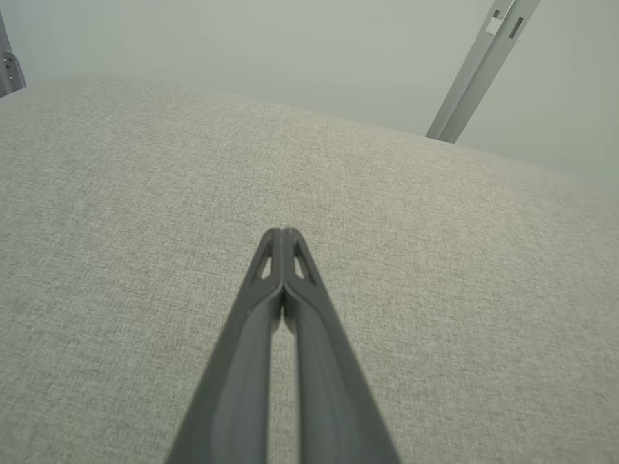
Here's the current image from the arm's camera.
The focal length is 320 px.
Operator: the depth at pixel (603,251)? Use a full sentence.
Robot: Pixel (603,251) appears at a camera distance of 11.7 inches.
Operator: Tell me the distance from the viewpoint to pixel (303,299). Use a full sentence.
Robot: The distance from the camera to pixel (303,299) is 2.9 inches.
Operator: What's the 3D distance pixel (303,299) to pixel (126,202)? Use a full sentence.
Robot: The direct distance between pixel (303,299) and pixel (126,202) works out to 7.1 inches.
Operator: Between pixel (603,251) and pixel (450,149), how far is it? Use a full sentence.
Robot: The 3D distance between pixel (450,149) and pixel (603,251) comes to 7.1 inches.
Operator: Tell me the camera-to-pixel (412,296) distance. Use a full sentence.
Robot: The camera is separated from pixel (412,296) by 8.1 inches.
